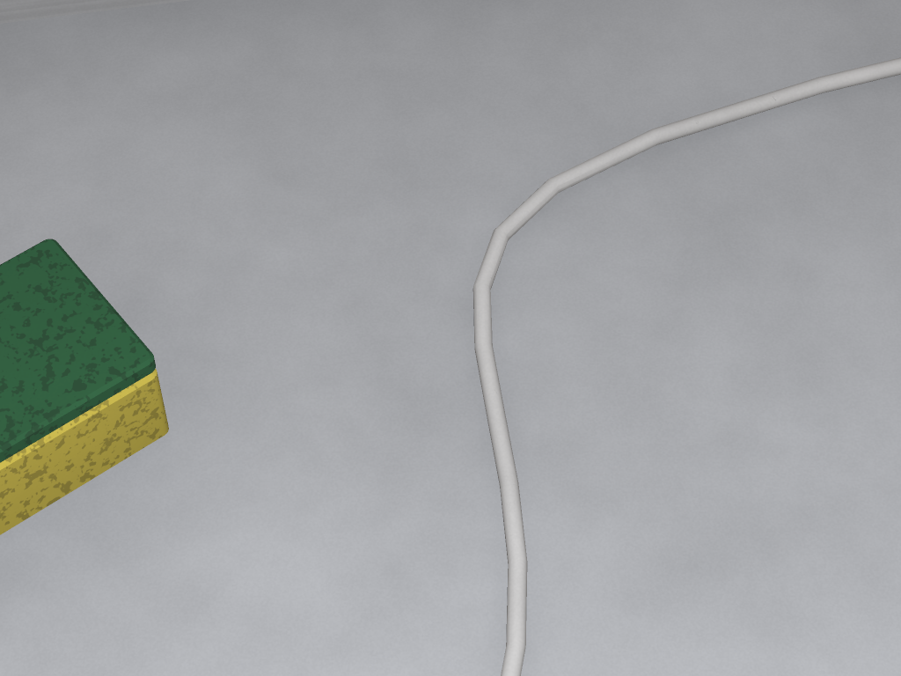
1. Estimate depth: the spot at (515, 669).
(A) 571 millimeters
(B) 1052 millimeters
(A) 571 millimeters
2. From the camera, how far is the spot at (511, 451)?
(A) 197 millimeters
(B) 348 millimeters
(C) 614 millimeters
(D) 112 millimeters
(C) 614 millimeters
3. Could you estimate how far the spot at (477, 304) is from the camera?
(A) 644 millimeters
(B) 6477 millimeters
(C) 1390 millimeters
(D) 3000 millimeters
(A) 644 millimeters
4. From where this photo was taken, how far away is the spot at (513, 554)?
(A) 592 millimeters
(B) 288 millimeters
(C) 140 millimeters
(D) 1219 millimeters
(A) 592 millimeters
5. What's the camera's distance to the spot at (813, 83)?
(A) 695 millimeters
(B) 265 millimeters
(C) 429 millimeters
(A) 695 millimeters
